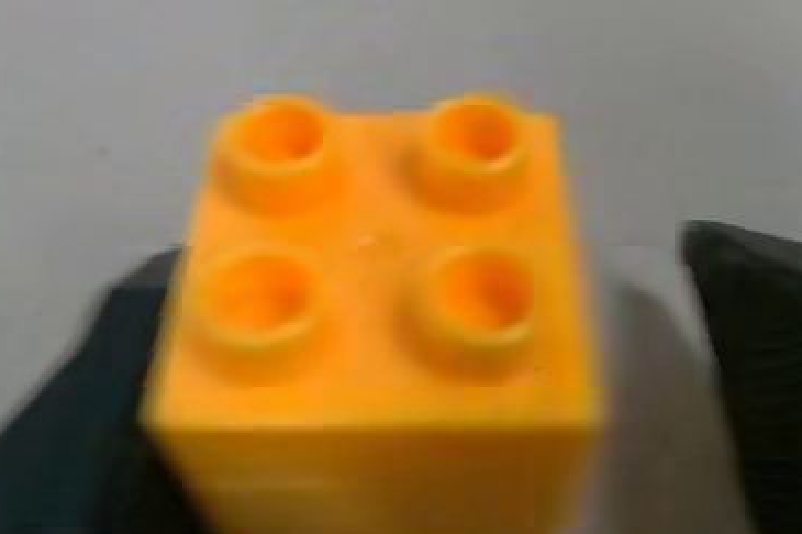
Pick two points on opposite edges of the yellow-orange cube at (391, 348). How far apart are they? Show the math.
True span ≈ 3.4 cm
Edge pixels: (157, 348), (592, 348)
Apparent span = 592 − 157 = 435 px
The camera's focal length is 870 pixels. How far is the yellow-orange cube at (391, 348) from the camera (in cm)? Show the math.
Distance from the camera = focal length × true span / apparent span = 870 × 3.4 / 435 = 6.8 cm
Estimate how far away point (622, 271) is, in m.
0.108
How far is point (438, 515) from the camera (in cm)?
7.1
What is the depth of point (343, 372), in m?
0.064
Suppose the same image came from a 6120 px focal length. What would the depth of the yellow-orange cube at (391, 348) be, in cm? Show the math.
Distance from the camera = focal length × true span / apparent span = 6120 × 3.4 / 435 = 47.8 cm
